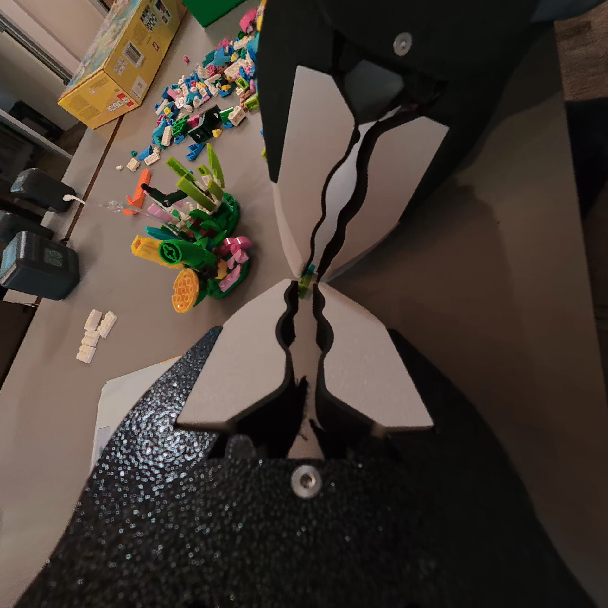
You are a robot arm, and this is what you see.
How far away does pixel column 277, row 26 sit from the point where this was shot in mm? Digits only.

85

Give me the direct distance from the yellow box at column 122, row 62 to the grey table at column 493, row 296. I need it in mm. Digits only.

625

How distant is pixel column 46, row 436 from pixel column 277, row 26 in mm? Digits only.

384

Length of the straight line joining pixel column 570, row 444 and pixel column 74, row 394 in mm? Digits only.

377

